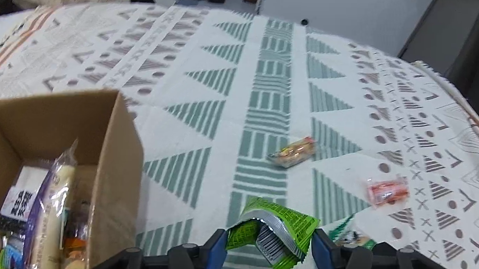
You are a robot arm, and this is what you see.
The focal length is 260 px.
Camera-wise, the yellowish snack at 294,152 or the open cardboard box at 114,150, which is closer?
The open cardboard box, it seems.

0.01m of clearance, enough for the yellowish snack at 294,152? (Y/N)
N

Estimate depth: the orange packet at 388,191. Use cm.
Depth: 28.5cm.

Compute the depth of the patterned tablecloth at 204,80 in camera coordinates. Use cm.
32.2cm or so.

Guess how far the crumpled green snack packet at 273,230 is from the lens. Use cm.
Roughly 13.6cm from the viewpoint.

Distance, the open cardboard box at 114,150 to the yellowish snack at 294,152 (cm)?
Looks like 18.0cm.

